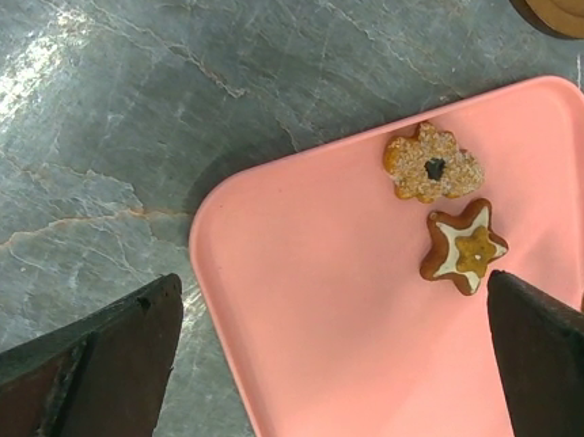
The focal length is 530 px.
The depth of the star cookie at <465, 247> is 27 centimetres.
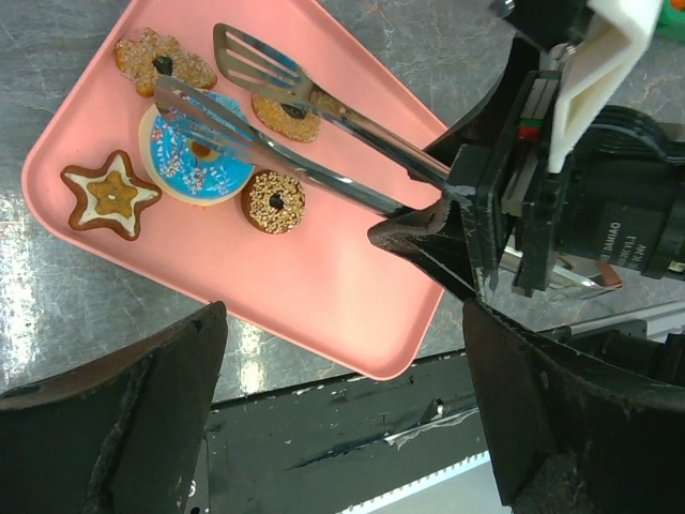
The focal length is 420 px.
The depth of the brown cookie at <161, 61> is 25 centimetres.
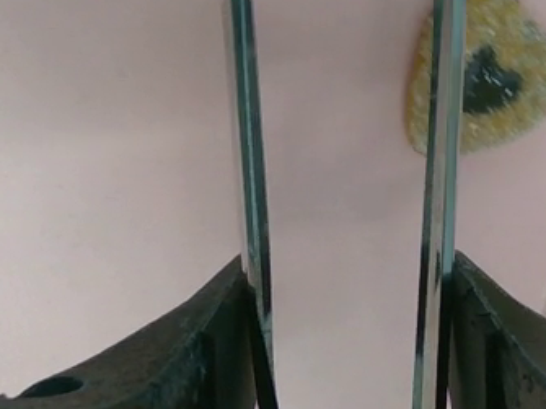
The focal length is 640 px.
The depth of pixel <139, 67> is 17 centimetres.
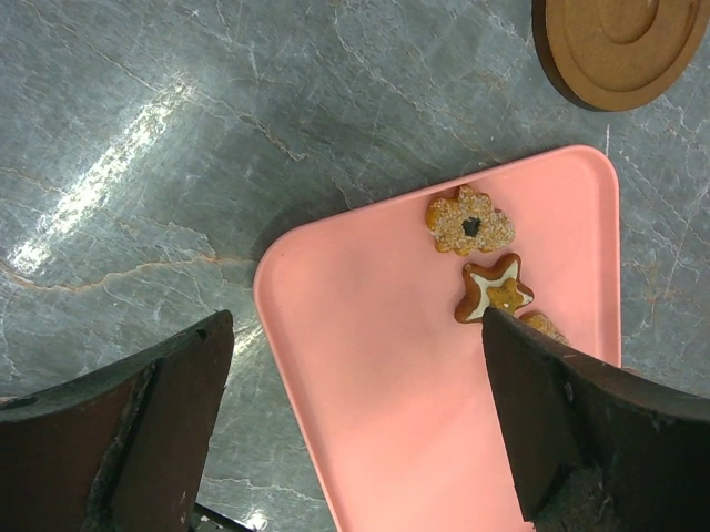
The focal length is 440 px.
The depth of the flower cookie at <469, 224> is 24 centimetres.
